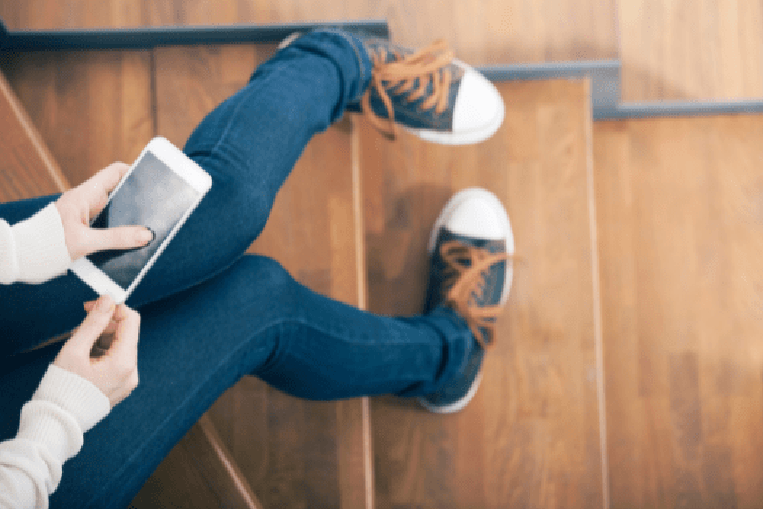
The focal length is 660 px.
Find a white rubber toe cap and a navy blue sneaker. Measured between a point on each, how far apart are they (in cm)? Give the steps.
White rubber toe cap: at (477, 106), depth: about 77.9 cm
Navy blue sneaker: at (426, 95), depth: about 75.8 cm
Gap in the image plane: about 6.2 cm
Depth gap = 77.9 - 75.8 = 2.1 cm
Total distance = sqrt(gap in the image plane^2 + depth gap^2) = sqrt(6.2^2 + 2.1^2) = 6.5 cm
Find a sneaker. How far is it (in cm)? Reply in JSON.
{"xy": [468, 281], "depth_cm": 80.6}
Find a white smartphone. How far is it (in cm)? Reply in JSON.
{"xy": [148, 208], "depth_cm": 48.9}
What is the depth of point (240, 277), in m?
0.569
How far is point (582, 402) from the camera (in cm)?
82.4
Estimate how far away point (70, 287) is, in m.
0.534
